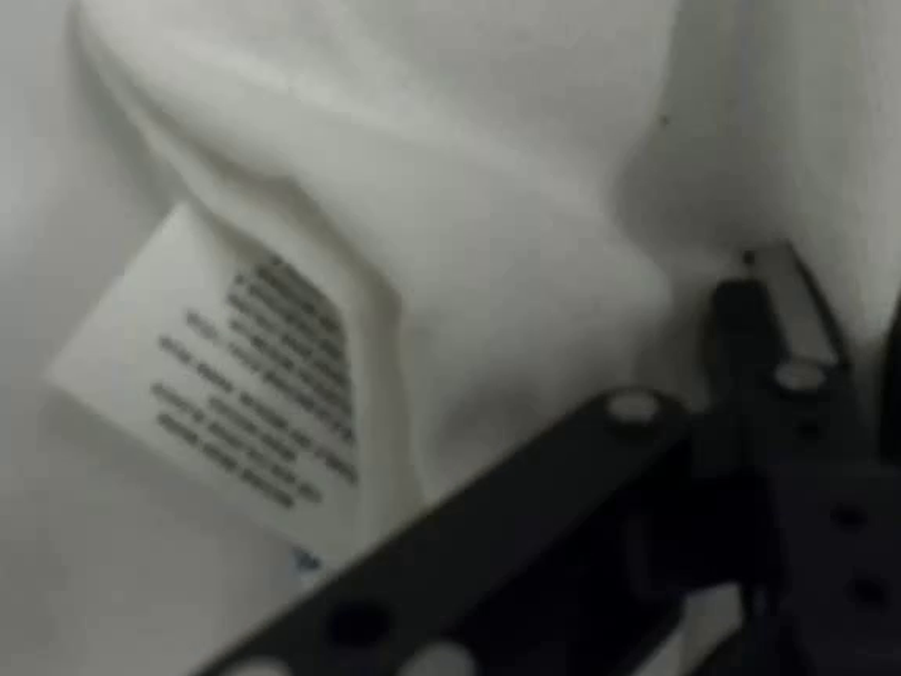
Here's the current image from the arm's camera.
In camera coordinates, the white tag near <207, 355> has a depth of 6.5 inches.
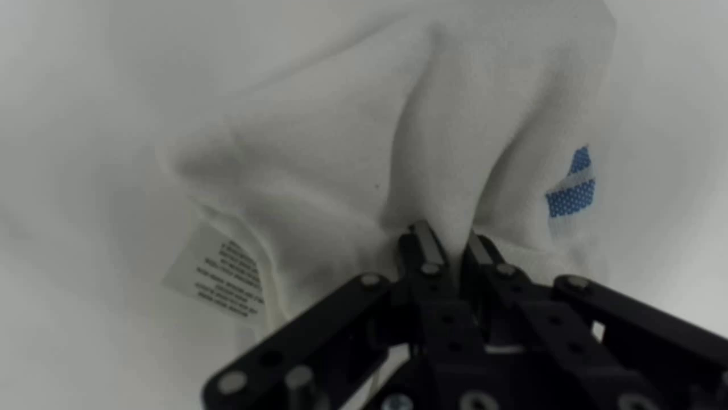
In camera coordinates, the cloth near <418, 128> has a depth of 5.9 inches.
